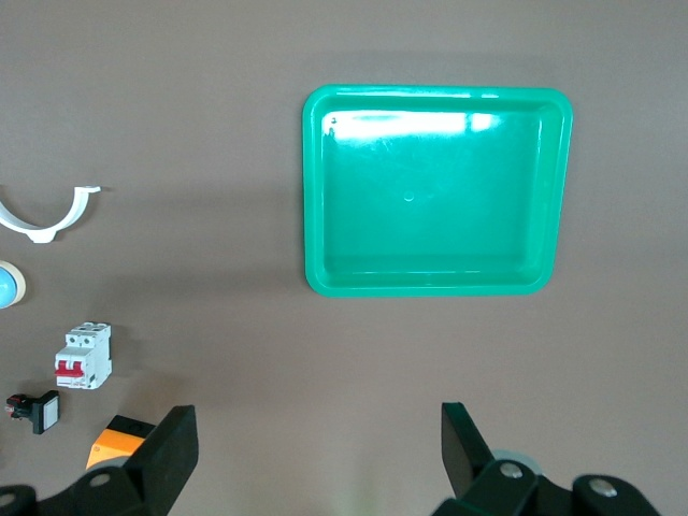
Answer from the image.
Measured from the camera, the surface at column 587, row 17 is 51 cm away.
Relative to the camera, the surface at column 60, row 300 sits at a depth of 56 cm.
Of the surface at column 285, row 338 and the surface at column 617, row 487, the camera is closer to the surface at column 617, row 487.
